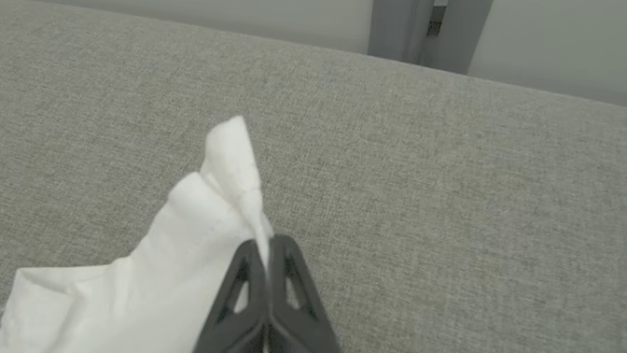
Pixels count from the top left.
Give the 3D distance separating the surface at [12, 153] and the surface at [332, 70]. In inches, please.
My estimate is 6.3 inches.
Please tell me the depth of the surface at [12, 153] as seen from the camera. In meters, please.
Approximately 0.201 meters.
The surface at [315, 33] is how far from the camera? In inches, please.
Maybe 21.9 inches.
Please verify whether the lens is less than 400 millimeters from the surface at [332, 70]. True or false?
True.
